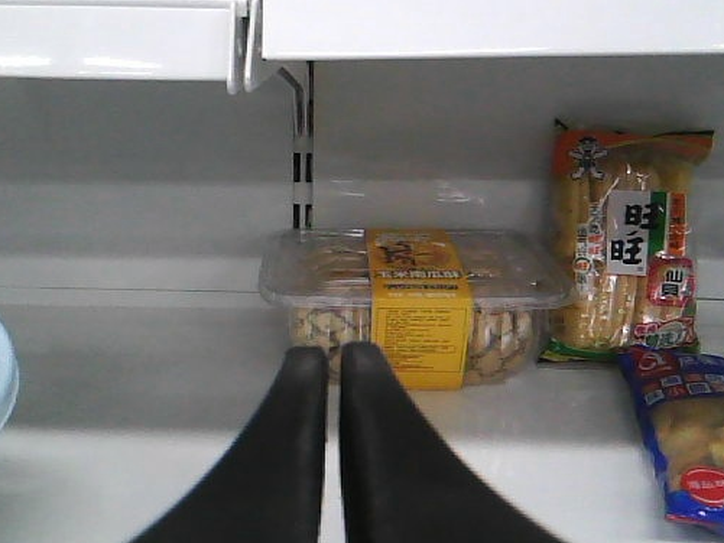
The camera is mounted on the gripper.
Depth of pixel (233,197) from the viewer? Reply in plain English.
The estimated depth of pixel (233,197) from the camera is 26.1 inches.

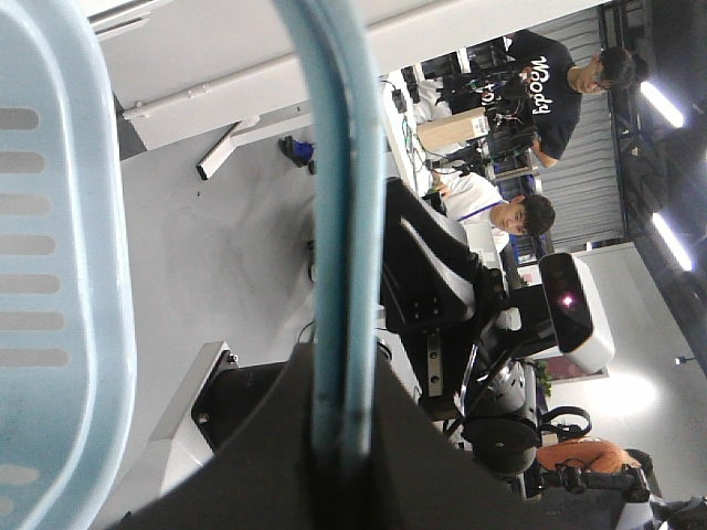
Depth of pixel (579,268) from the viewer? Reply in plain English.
The estimated depth of pixel (579,268) from the camera is 13.4 inches.

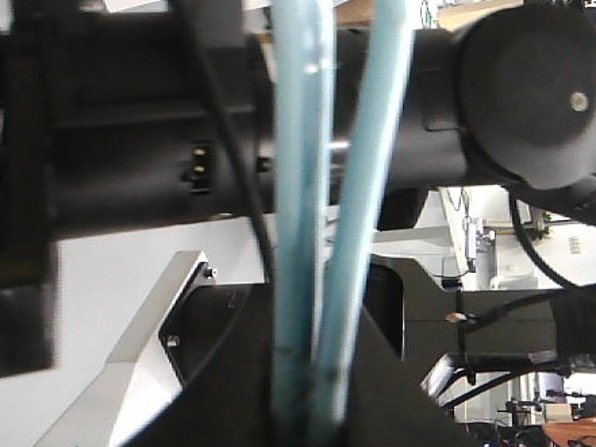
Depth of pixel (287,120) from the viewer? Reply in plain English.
The estimated depth of pixel (287,120) from the camera is 3.1 inches.

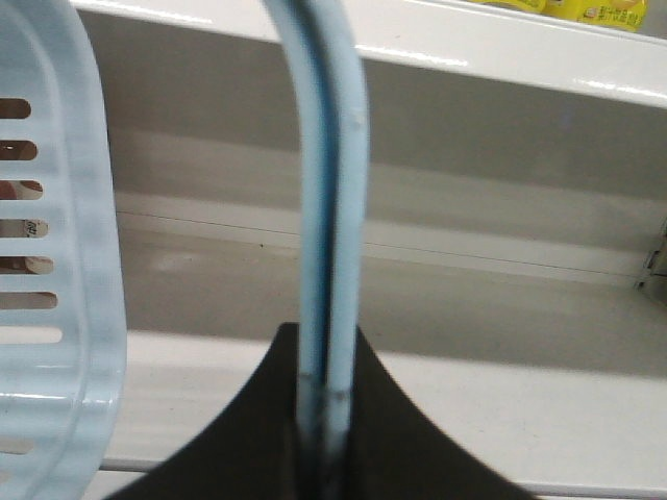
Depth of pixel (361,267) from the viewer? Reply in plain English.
The estimated depth of pixel (361,267) from the camera is 23.3 inches.

